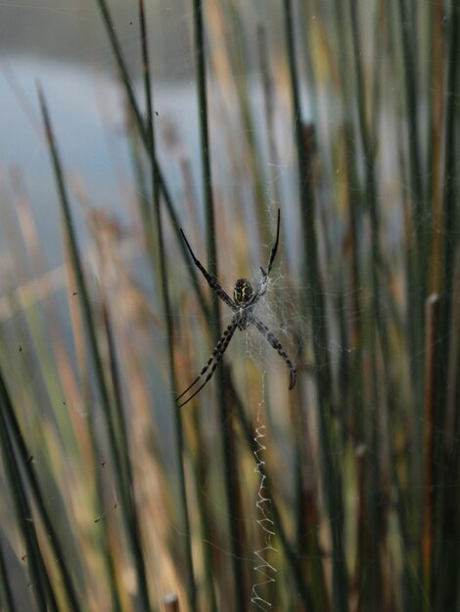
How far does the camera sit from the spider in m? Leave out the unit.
0.274
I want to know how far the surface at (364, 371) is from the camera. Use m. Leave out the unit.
0.263
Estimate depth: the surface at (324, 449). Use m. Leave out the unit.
0.266
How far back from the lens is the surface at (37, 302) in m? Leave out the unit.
0.267
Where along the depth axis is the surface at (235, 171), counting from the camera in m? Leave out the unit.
0.257
